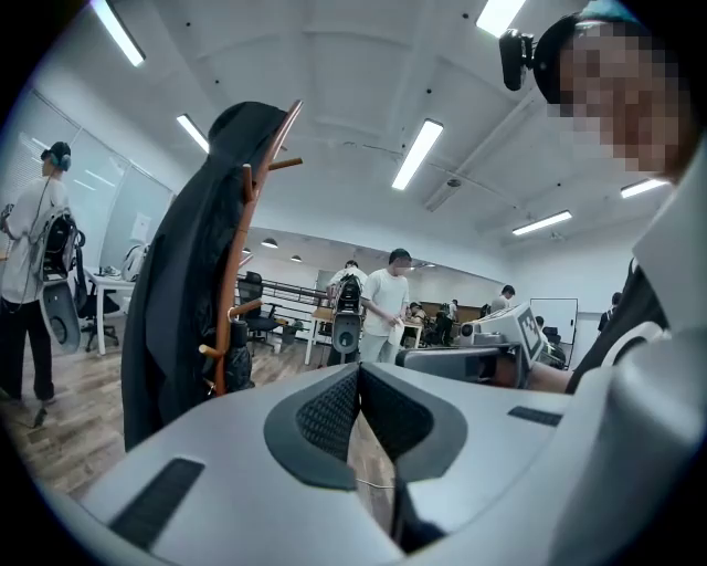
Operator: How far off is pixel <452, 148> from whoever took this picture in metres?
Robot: 2.00 m
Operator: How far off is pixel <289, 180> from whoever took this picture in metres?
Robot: 3.22 m
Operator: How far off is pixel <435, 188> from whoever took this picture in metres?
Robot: 2.98 m
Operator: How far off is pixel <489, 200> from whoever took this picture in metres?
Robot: 2.74 m
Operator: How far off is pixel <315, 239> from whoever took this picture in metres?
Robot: 3.38 m
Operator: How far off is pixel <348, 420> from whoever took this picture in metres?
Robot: 0.09 m
